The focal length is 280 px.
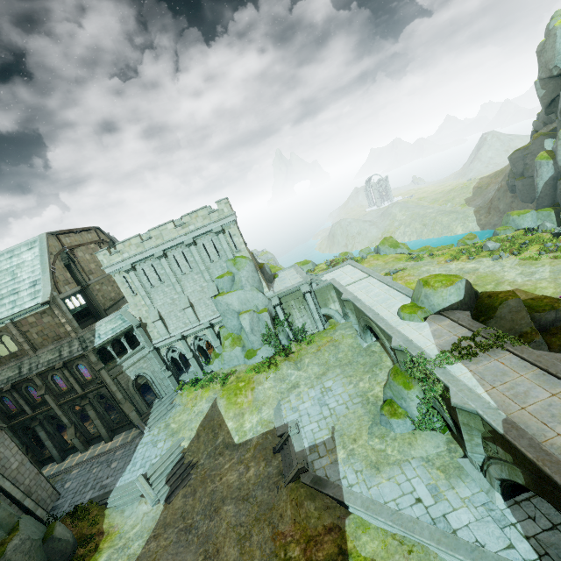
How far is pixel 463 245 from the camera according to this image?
1499 inches

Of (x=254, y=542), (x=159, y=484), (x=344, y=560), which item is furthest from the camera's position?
(x=159, y=484)

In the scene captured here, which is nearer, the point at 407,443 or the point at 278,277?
the point at 407,443

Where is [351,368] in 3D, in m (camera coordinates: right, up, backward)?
(6.06, -7.56, -24.08)

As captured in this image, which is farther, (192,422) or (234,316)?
(234,316)

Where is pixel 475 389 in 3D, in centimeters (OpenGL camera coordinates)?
(852, -477, -1226)

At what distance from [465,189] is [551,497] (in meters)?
78.3

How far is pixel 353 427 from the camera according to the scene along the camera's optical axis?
1864cm

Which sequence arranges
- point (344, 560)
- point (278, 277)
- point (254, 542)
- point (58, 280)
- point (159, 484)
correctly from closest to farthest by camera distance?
1. point (344, 560)
2. point (254, 542)
3. point (159, 484)
4. point (58, 280)
5. point (278, 277)

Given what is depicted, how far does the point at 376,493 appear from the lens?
14.5m

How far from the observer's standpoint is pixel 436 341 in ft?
52.4

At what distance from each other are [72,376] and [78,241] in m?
15.4

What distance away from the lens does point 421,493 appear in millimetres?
13750

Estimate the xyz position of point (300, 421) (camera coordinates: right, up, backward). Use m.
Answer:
(1.47, -10.49, -20.91)

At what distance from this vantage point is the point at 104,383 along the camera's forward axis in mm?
26391

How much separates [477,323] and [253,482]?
1725 cm

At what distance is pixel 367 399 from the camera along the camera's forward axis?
20234mm

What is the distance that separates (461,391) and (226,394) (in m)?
19.8

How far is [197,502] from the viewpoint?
759 inches

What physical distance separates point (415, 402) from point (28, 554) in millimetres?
23948

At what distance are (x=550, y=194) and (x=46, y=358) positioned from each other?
6042 cm

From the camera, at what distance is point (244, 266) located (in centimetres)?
2848

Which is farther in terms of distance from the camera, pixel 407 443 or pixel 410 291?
pixel 410 291
